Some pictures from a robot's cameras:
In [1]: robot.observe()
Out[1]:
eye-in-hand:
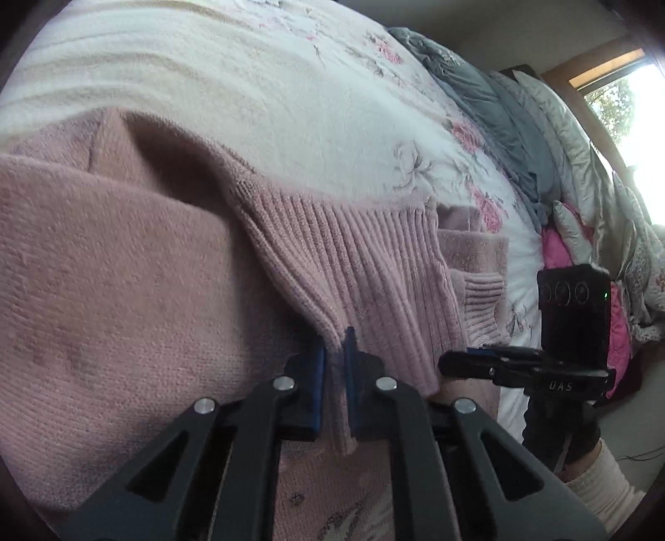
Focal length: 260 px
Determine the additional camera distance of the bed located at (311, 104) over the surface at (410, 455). About 15.6 centimeters.
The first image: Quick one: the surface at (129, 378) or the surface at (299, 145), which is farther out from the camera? The surface at (299, 145).
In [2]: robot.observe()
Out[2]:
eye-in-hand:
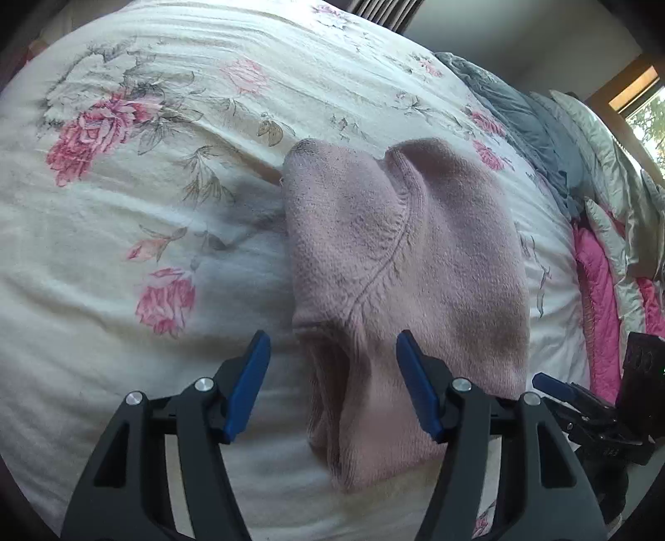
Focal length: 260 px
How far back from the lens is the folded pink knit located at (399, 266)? About 16.0 centimeters.
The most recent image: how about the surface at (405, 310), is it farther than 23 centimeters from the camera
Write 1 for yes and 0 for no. 0
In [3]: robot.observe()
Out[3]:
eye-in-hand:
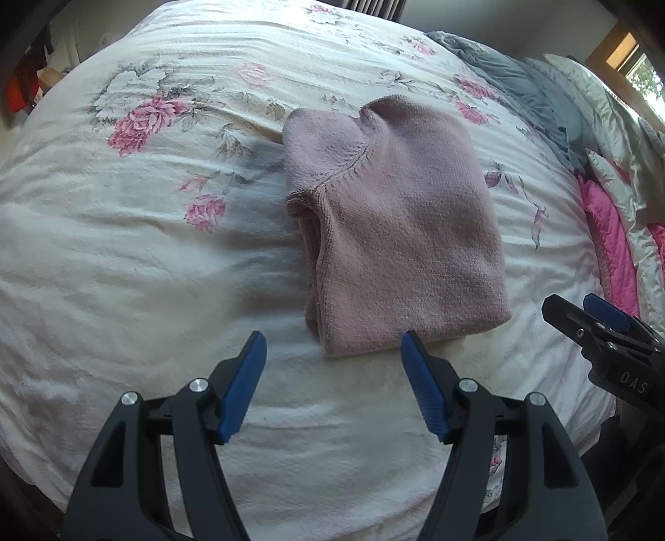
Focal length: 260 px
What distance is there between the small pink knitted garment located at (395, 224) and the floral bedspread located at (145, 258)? About 22.4 centimeters.
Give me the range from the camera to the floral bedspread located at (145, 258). About 17.8 centimeters.
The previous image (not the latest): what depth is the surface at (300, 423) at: About 15.9 centimeters.
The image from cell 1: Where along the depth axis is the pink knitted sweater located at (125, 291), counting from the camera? About 7.5 centimeters.
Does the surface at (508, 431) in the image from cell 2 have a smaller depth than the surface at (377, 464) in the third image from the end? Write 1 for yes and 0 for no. 1
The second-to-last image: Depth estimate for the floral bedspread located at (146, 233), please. About 13.9 centimeters.
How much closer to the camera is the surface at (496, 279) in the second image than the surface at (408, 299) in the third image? 3.5 centimeters.
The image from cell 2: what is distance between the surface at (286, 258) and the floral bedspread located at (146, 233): About 10.8 centimeters.
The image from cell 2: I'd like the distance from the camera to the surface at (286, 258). About 19.3 centimeters.
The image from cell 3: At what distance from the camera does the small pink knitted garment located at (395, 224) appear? About 21.9 centimeters.
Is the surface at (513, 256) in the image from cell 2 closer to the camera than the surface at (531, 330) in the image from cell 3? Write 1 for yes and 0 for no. 1
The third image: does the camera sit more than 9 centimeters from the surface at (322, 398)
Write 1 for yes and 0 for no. 1
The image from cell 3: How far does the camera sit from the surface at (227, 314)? About 20.5 centimeters.
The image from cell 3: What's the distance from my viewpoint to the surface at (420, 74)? About 44.4 centimeters.
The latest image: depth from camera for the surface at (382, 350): About 23.1 centimeters.
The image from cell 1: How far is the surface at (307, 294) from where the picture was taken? About 11.6 centimeters.
